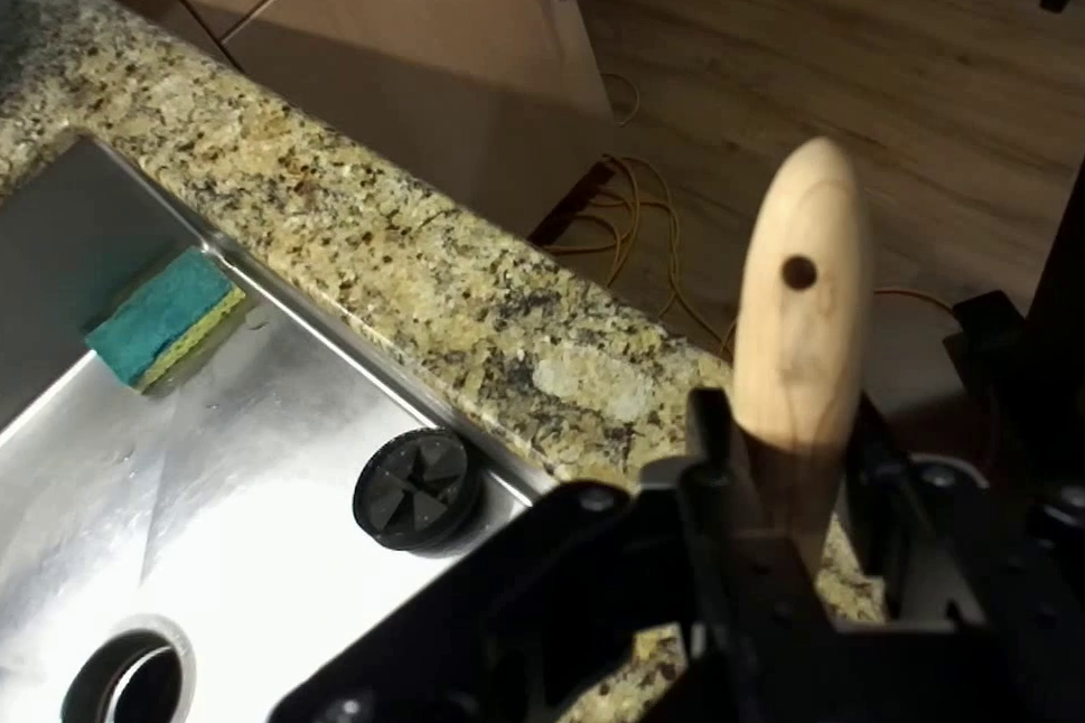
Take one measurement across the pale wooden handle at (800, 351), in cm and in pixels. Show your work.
Actual span ≈ 2.2 cm
Opposite edges: (736, 344), (863, 359)
Span in pixels = sqrt((863 - 736)^2 + (359 - 344)^2) = 128 px
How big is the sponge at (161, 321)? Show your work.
Actual span ≈ 11.0 cm
Opposite edges: (112, 369), (217, 269)
Span in pixels = sqrt((217 - 112)^2 + (369 - 269)^2) = 145 px
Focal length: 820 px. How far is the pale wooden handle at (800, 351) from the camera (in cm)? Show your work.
Distance = focal length * actual span / span in pixels = 820 * 2.2 / 128 = 14.1 cm
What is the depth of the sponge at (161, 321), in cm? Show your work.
Distance = focal length * actual span / span in pixels = 820 * 11.0 / 145 = 62.2 cm
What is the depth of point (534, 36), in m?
1.205
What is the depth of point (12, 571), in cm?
60.2
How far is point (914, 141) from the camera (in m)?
1.430
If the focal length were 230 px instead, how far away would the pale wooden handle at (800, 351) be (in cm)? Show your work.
Distance = focal length * actual span / span in pixels = 230 * 2.2 / 128 = 4.0 cm
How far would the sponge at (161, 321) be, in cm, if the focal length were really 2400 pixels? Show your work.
Distance = focal length * actual span / span in pixels = 2400 * 11.0 / 145 = 182.1 cm
